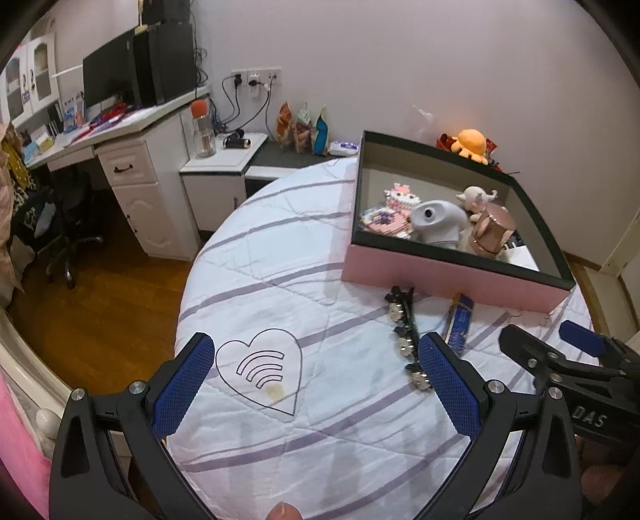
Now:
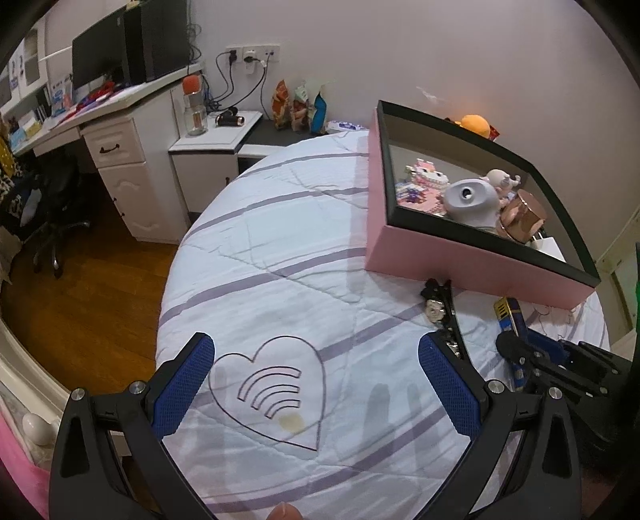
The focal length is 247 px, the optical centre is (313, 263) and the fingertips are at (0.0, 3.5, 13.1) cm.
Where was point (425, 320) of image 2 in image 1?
[388, 319]
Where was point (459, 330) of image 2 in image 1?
[415, 328]
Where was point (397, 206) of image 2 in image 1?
[358, 230]
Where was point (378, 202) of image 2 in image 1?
[350, 226]
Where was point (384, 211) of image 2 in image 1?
[351, 233]
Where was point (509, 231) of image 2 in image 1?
[480, 242]
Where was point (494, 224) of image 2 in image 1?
[457, 238]
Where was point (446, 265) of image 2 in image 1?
[408, 275]
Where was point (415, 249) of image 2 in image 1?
[380, 262]
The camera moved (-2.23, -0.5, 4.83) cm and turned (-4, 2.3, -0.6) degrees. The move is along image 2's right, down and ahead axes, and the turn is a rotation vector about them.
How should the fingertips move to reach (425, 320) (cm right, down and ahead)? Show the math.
In image 1: (388, 319)
Lens distortion: too large to triangulate
Estimated depth ≈ 15.4 cm
Right of the camera ≈ 7.7 cm
Down from the camera ≈ 3.9 cm
From the fingertips = (right, down, depth) - fingertips = (7.7, 3.9, 15.4) - (0.0, 3.5, 13.1) = (7.7, 0.4, 2.3) cm
Would the fingertips close on that exact spot? no
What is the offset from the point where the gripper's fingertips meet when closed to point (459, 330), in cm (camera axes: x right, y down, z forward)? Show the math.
In image 1: (415, 328)
Lens distortion: too large to triangulate
Estimated depth ≈ 14.0 cm
Right of the camera ≈ 9.7 cm
Down from the camera ≈ 4.5 cm
From the fingertips = (right, down, depth) - fingertips = (9.7, 4.5, 14.0) - (0.0, 3.5, 13.1) = (9.7, 1.0, 0.9) cm
Would the fingertips close on that exact spot? no
